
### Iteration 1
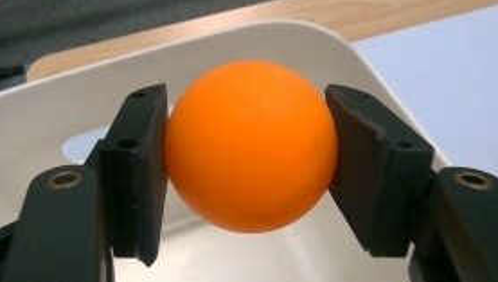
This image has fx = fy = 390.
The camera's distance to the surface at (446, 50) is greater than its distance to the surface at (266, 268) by 4 inches.

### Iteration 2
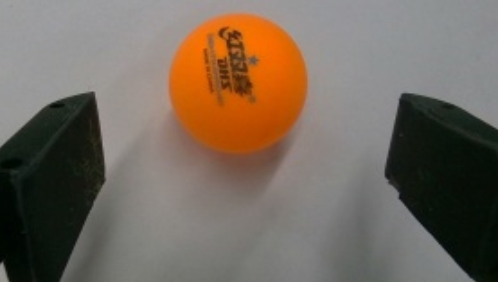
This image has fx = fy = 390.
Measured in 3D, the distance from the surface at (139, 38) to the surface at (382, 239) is 4 inches.
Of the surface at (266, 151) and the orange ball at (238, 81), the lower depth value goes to the orange ball at (238, 81).
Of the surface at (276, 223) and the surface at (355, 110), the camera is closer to the surface at (276, 223).
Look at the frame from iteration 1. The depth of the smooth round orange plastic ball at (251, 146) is 4 inches.
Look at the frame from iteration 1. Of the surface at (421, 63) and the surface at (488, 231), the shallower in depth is the surface at (488, 231).
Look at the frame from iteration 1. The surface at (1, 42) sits 51 inches from the camera.
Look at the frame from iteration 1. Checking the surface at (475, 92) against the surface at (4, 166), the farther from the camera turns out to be the surface at (475, 92).
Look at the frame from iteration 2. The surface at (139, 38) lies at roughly 5 inches from the camera.
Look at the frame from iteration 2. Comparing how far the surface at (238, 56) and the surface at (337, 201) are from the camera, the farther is the surface at (337, 201).
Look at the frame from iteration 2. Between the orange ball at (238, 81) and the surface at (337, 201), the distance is 2 inches.
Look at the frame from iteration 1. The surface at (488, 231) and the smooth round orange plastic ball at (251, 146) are 2 inches apart.
